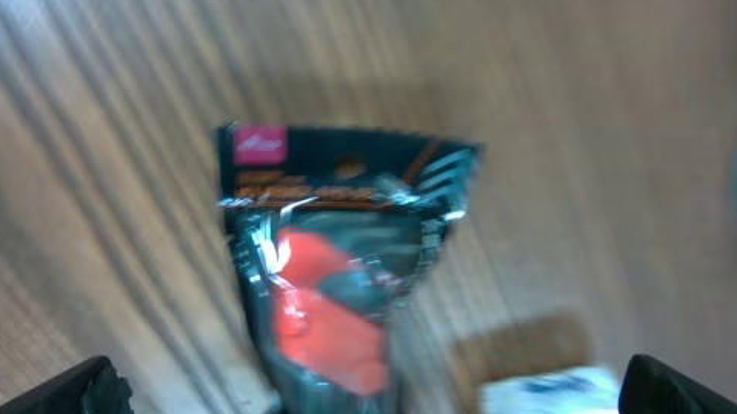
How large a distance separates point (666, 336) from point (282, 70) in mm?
187

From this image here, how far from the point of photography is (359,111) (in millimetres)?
163

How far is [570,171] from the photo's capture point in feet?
0.59

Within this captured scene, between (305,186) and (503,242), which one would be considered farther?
(503,242)

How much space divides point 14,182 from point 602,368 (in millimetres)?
226

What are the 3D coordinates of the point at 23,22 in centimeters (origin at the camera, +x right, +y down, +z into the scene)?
(-9.9, -5.3, 14.3)

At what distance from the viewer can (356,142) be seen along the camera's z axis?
15.1 cm

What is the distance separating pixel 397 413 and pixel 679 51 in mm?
158

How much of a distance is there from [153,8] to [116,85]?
0.03m

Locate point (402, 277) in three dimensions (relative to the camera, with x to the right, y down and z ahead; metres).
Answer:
(0.011, 0.023, 0.165)

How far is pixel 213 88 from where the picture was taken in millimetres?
155

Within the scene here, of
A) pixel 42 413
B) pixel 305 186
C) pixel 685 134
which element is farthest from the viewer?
pixel 685 134

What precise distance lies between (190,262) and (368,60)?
0.294 feet

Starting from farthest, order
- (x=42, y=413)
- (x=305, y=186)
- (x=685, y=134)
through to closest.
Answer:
(x=685, y=134) → (x=305, y=186) → (x=42, y=413)

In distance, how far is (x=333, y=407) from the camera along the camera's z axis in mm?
163

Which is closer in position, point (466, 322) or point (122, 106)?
point (122, 106)

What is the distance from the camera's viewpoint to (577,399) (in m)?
0.18

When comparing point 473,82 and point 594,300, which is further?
point 594,300

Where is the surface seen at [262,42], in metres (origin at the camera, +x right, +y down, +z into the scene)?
(-0.033, -0.051, 0.153)

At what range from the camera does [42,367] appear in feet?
0.56

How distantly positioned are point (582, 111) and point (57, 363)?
8.00 inches

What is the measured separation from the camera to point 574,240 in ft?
0.61

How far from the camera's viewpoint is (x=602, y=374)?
19.1cm
